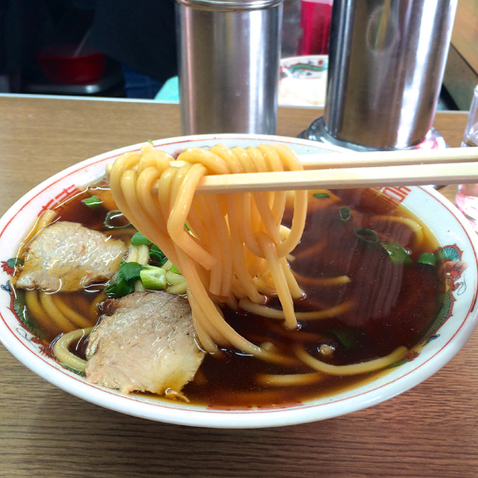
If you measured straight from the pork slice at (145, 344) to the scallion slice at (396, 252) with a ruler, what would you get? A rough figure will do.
About 0.15 m.
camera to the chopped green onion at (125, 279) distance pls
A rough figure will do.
About 0.37 m.
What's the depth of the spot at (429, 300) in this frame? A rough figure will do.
About 0.36 m.
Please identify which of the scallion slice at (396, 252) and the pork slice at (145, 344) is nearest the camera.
The pork slice.
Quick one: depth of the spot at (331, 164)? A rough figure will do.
About 0.32 m.
